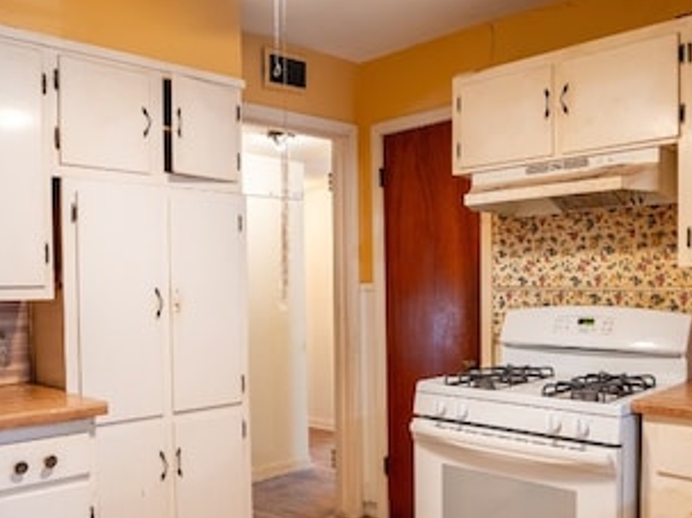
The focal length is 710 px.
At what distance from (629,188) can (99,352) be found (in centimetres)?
195

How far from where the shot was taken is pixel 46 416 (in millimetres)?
2080

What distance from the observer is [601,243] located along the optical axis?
9.70 ft

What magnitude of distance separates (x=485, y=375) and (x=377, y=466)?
1.35 metres

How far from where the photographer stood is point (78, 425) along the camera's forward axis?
2.19 m

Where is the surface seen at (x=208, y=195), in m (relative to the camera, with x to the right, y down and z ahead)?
(-0.55, -0.25, 2.87)

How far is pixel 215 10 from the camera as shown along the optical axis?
303 cm

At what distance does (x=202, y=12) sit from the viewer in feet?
9.80

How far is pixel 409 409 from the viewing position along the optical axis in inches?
147

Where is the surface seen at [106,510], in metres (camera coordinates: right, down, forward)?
(-0.86, 0.90, 2.50)

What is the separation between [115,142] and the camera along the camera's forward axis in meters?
2.64

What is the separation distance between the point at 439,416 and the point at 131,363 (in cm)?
115

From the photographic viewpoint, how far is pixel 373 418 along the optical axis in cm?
387

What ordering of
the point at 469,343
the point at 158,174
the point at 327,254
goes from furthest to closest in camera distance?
the point at 327,254, the point at 469,343, the point at 158,174

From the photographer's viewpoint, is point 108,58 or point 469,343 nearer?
point 108,58

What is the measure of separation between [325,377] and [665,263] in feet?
13.1

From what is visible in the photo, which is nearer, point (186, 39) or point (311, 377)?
point (186, 39)

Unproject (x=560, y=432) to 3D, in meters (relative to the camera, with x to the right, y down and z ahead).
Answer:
(0.68, 0.55, 2.21)

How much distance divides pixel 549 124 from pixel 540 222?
0.57m

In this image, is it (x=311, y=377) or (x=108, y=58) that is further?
(x=311, y=377)

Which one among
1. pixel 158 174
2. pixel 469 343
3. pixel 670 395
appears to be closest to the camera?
pixel 670 395

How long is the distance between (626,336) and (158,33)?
215 centimetres

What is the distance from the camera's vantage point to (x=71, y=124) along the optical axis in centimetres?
253
